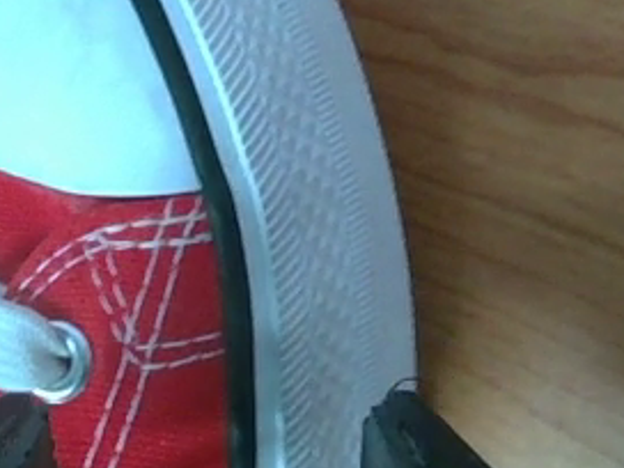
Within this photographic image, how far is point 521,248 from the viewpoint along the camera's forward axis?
0.392ft

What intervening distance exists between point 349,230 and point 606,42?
0.039 m

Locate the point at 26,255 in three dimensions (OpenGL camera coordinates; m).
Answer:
(-0.037, -0.003, -0.113)

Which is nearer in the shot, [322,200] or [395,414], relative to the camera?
[395,414]

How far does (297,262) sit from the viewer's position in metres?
0.105

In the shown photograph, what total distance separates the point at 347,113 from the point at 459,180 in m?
0.023

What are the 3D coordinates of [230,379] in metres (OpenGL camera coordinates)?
(-0.010, -0.017, -0.106)

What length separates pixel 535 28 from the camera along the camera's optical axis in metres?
0.117

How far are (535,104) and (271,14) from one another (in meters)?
0.036

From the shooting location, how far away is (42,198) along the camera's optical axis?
11.1 cm

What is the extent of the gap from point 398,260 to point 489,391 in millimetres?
22

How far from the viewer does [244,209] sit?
0.334ft

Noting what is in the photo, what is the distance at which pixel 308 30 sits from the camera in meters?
0.107

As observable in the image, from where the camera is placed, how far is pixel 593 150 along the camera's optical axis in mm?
113

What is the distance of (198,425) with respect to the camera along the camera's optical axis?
107 millimetres

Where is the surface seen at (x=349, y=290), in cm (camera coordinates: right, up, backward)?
(0.4, -0.6, -10.9)

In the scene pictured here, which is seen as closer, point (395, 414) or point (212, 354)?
point (395, 414)

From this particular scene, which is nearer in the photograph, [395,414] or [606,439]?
[395,414]

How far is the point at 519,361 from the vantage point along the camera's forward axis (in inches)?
4.74

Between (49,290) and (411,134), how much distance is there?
0.054m
